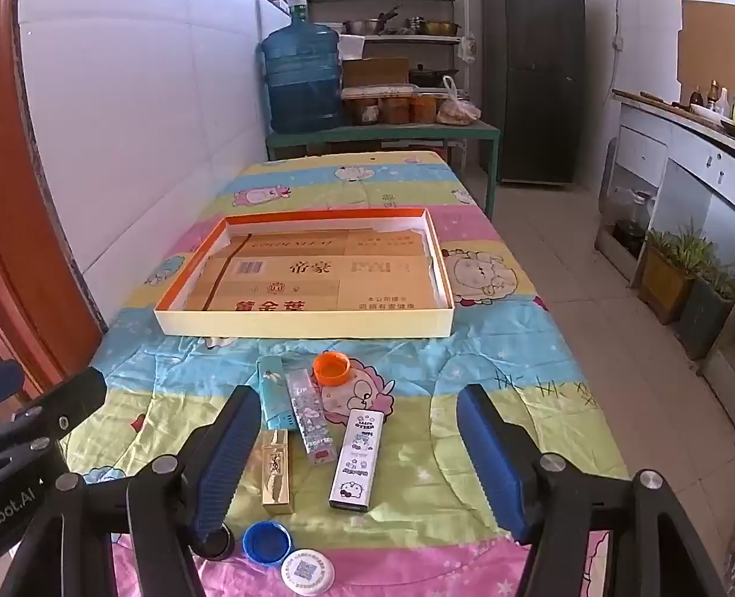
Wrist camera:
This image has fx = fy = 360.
Prompt: which one is more distant point (258, 33) or the gold box seen at (275, 468)
Response: Point (258, 33)

Prompt: Between the shallow cardboard tray seen at (306, 322) and point (513, 147), what's the distance, in cm?
Response: ~215.2 centimetres

Prompt: Judge whether the teal box seen at (273, 390) lies more than 50 centimetres away from the camera.
Response: No

Prompt: Give me the range from the camera to the white patterned box seen at (358, 458). Measure in cm.
Response: ~23.0 centimetres

Prompt: Straight-line distance, the cartoon-print cloth seen at (484, 355) to the white patterned box seen at (358, 458), in cm?
Response: ~15.4 centimetres

